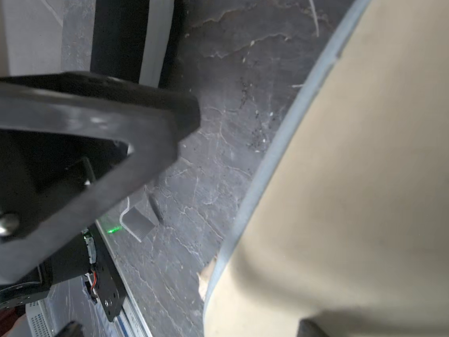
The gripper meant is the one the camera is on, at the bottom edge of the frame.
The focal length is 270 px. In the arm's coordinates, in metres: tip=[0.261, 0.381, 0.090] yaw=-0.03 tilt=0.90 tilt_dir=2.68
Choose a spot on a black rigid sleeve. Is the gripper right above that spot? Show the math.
Black rigid sleeve: pixel (125, 21)
Spot straight below the gripper: (228, 315)
Gap right in the picture ≈ -0.119 m
Gap up in the picture ≈ 0.142 m
Picture right, in the arm's axes = (cos(yaw), sin(yaw)) = (cos(-0.03), sin(-0.03)) = (1.000, -0.030)
Picture up, in the arm's axes = (-sin(yaw), cos(yaw)) = (0.030, 1.000)
Move = gap right * picture right + gap up * picture up = -0.119 * (1.000, -0.030) + 0.142 * (0.030, 1.000) = (-0.115, 0.146) m
New position = tip + move = (0.261, 0.381) + (-0.115, 0.146) = (0.146, 0.527) m
Length of the move = sqrt((-0.115)^2 + 0.146^2) = 0.186 m
Lined up (within 0.02 m)? 0.186 >= 0.02, so no
